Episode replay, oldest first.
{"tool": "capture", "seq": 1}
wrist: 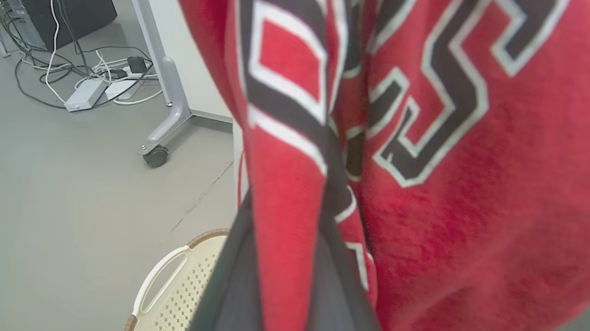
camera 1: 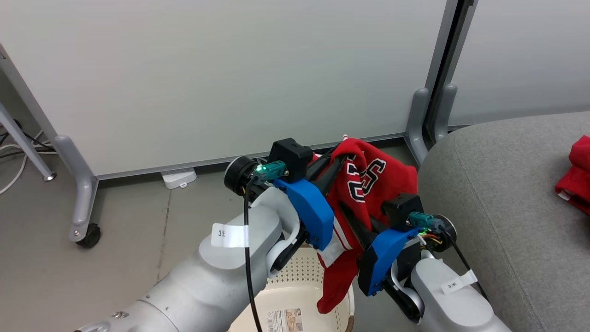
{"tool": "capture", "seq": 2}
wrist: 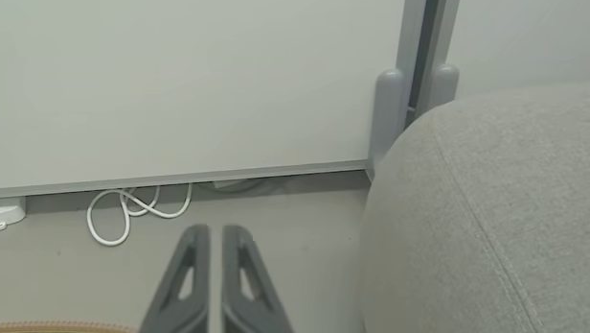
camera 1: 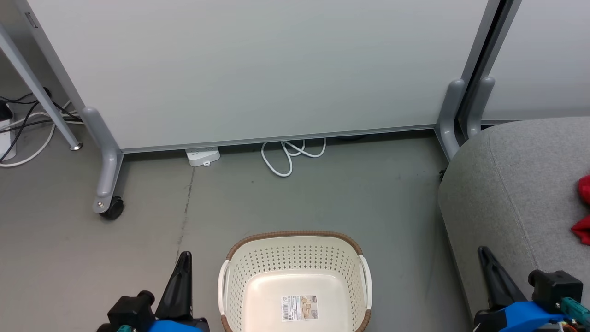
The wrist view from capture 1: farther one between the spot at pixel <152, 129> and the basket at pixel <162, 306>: spot at pixel <152, 129>
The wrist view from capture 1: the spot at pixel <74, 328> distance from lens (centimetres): 55.7
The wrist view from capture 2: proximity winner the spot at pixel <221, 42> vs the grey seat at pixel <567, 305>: grey seat at pixel <567, 305>
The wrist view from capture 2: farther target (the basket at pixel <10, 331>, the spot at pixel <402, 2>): spot at pixel <402, 2>
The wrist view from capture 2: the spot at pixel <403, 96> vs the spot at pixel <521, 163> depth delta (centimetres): 41.6
